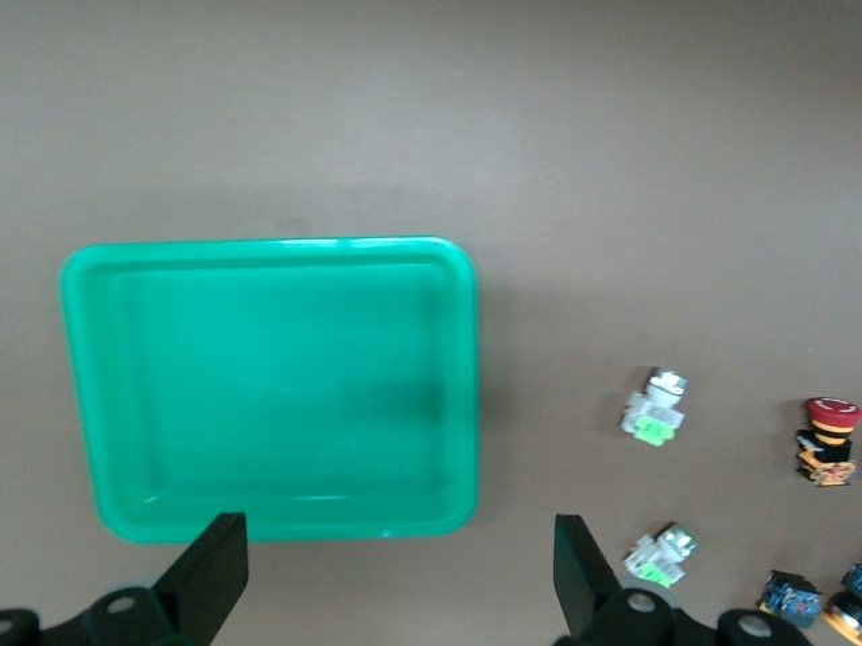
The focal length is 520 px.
Query: What's the actual width across the tray at pixel <268, 377>?
Result: That'd be about 0.335 m.
Query: Distance of the green buttons at pixel <655, 404> from the lens?
Result: Looks like 0.457 m.
